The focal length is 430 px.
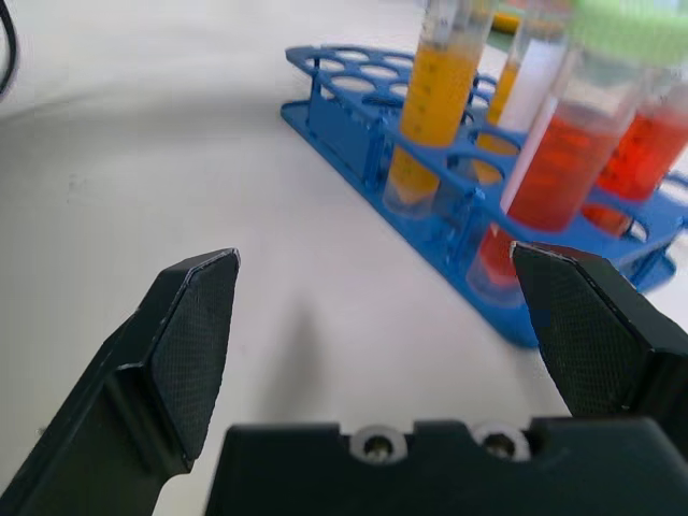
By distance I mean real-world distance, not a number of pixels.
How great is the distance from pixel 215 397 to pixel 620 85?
0.135 meters

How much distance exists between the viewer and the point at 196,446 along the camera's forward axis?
7.2 cm

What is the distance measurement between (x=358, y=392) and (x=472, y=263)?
8.2 centimetres

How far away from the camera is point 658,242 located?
0.172 m

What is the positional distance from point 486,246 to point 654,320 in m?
0.115

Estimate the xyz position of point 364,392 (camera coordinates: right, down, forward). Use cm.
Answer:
(0.9, 4.8, 14.9)

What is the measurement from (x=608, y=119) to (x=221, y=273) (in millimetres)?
122

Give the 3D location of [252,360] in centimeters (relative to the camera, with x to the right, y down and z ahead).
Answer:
(-3.1, 3.7, 15.3)

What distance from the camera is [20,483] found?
4.8 centimetres

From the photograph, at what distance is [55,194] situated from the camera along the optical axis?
210 mm

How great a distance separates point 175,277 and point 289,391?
82mm

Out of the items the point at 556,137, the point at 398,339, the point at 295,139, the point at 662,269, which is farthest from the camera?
the point at 295,139

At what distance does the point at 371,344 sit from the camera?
0.165 m

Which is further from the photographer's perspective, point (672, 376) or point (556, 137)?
point (556, 137)

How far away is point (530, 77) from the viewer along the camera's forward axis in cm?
21.4

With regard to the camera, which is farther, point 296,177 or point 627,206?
point 296,177

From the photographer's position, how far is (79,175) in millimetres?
223

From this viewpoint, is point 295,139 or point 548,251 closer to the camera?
point 548,251

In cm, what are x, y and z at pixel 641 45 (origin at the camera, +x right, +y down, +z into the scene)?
(8.0, -5.6, 11.2)

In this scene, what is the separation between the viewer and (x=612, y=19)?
110 mm

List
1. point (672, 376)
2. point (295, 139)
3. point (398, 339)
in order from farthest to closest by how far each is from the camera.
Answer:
point (295, 139) > point (398, 339) > point (672, 376)

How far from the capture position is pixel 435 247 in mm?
210

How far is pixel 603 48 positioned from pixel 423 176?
0.105m
